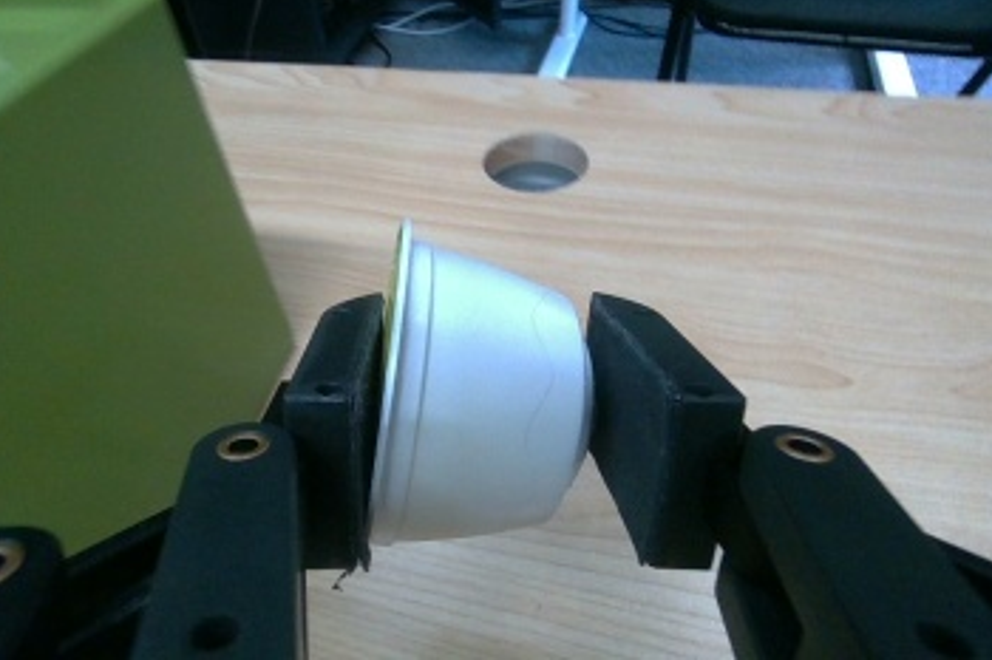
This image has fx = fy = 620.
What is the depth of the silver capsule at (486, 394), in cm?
9.3
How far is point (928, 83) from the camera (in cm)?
131.7
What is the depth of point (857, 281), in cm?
22.5
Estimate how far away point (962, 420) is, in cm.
18.5
